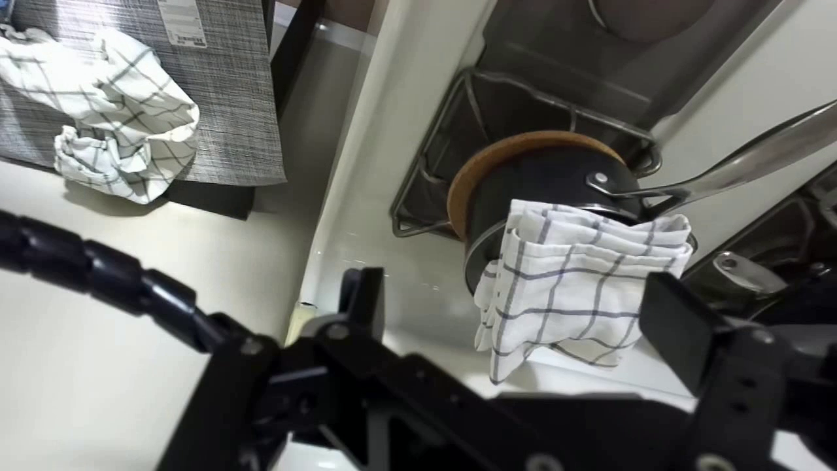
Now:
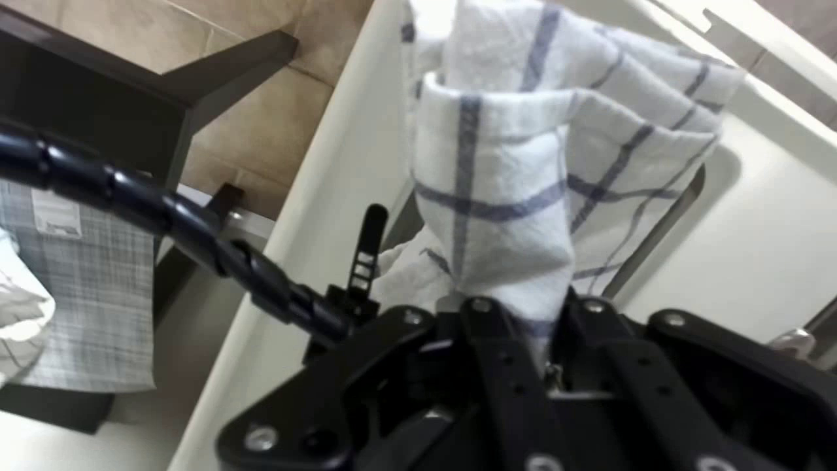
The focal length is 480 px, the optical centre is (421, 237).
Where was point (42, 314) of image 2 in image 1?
[191, 119]
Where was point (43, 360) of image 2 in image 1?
[197, 160]
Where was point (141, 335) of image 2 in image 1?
[270, 135]
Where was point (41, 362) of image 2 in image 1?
[196, 162]
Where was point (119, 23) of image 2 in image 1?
out of view
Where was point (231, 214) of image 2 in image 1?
[317, 26]
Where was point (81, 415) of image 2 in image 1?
[233, 204]
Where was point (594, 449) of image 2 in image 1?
on the gripper
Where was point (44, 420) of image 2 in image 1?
[207, 209]
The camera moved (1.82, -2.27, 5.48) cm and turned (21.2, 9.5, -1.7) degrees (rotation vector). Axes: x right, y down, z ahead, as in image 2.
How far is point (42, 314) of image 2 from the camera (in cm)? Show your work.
Same point in image 1: (191, 119)
Lens distortion: small
Corrected for the turn = (191, 119) rotated by (-21.2, -9.5, 1.7) degrees = (92, 288)
Parallax in x = 92 − 42 = 50 px
Pixels from centre = 92 − 421 = -329 px
Depth = (focal length × move right − pixels from centre × move ahead) ÷ parallax = (480 × 1.82 − (-329) × 5.48) ÷ 50 = (873.6 − (-1802.92)) ÷ 50 = 2676.52 ÷ 50 = 53.5 cm
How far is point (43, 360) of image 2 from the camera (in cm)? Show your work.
Same point in image 1: (197, 160)
Lens distortion: small
Corrected for the turn = (197, 160) rotated by (-21.2, -9.5, 1.7) degrees = (88, 333)
Parallax in x = 88 − 43 = 45 px
Pixels from centre = 88 − 421 = -333 px
Depth = (focal length × move right − pixels from centre × move ahead) ÷ parallax = (480 × 1.82 − (-333) × 5.48) ÷ 45 = (873.6 − (-1824.84)) ÷ 45 = 2698.44 ÷ 45 = 60.0 cm
